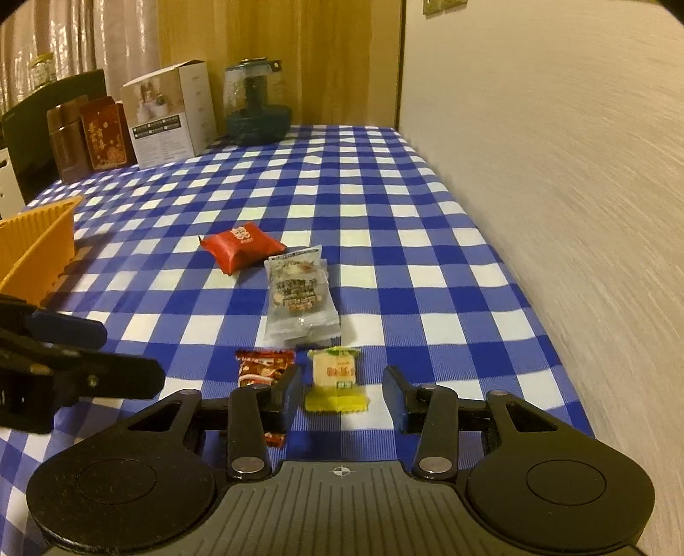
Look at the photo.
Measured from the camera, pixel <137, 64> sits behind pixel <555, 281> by 81.4cm.
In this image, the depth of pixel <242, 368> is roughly 17.1cm.
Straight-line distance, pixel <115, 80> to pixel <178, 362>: 176.5cm.
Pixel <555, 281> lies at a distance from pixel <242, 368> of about 21.7cm.
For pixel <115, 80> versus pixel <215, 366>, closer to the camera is pixel <215, 366>.
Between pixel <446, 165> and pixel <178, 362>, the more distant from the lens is pixel <446, 165>.
